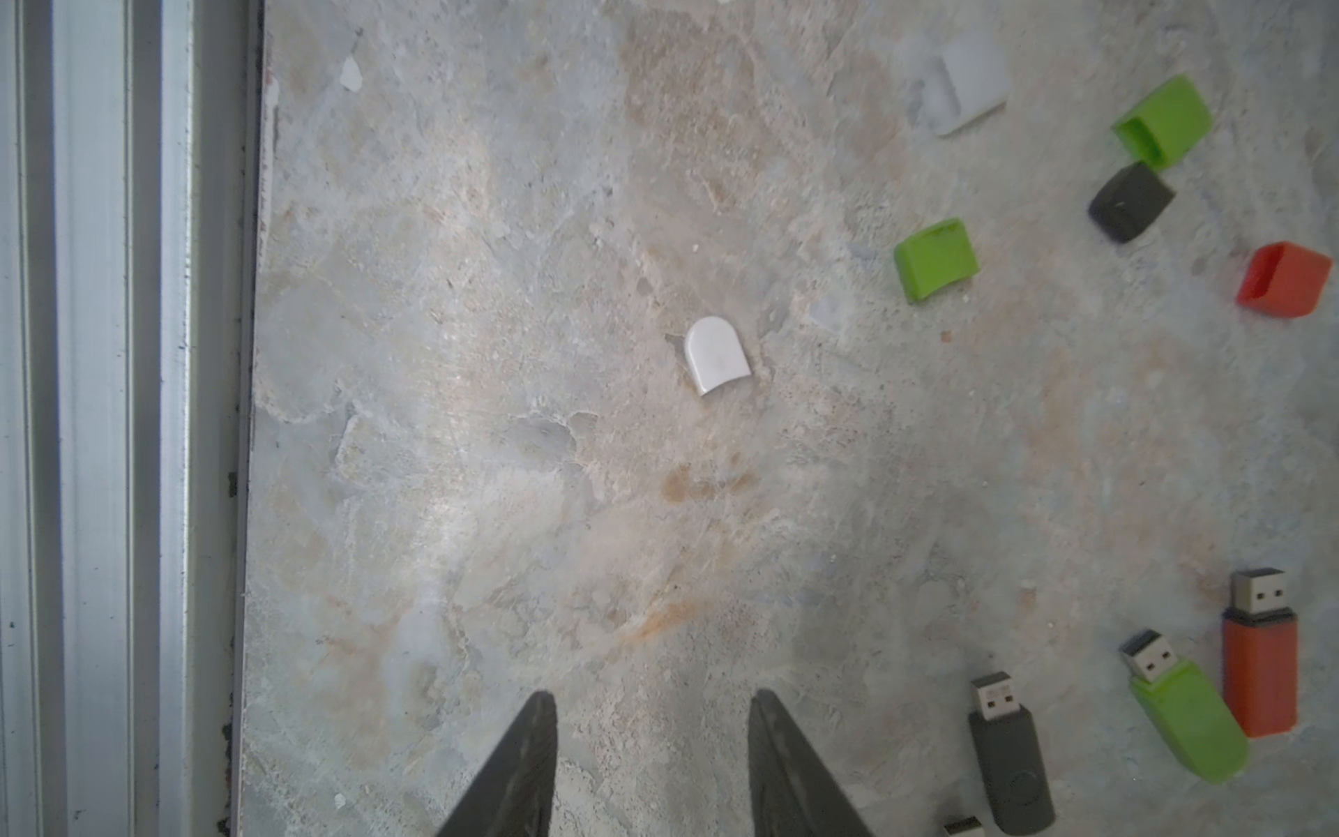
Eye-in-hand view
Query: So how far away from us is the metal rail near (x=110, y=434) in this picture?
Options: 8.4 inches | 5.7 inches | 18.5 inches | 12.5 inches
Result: 5.7 inches
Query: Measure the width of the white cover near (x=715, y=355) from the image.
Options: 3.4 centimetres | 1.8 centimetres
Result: 1.8 centimetres
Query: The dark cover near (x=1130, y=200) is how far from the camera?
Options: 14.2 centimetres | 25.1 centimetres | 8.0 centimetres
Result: 14.2 centimetres
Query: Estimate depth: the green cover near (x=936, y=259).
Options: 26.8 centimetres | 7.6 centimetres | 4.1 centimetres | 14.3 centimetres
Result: 14.3 centimetres
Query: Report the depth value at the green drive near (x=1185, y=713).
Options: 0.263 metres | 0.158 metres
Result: 0.158 metres
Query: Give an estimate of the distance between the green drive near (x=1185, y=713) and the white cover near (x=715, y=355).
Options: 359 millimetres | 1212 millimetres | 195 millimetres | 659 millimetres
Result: 195 millimetres
